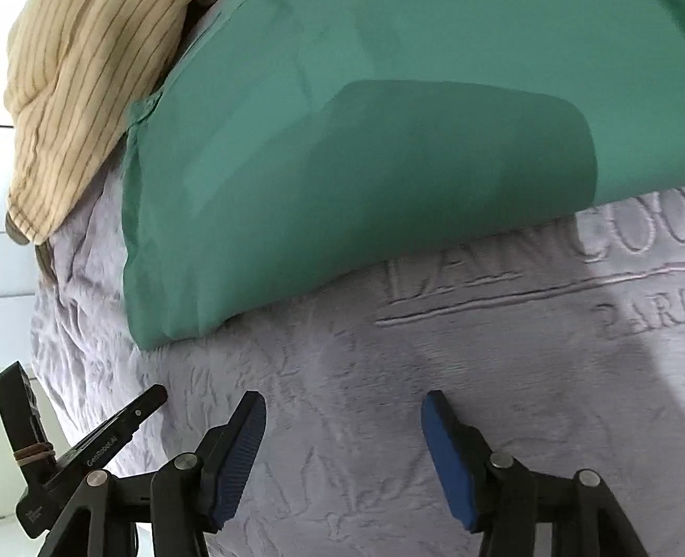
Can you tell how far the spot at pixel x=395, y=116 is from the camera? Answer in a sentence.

The camera is 0.11 metres from the spot at pixel x=395, y=116.

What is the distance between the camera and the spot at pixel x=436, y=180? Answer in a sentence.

It's 0.11 metres away.

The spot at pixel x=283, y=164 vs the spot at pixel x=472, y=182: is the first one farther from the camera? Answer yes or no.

yes

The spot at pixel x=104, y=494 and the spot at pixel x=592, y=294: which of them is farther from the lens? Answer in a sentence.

The spot at pixel x=592, y=294 is the farther one.

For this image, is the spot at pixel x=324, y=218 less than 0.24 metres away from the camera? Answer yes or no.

yes

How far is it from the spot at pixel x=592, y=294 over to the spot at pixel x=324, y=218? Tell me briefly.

Just about 0.11 metres.

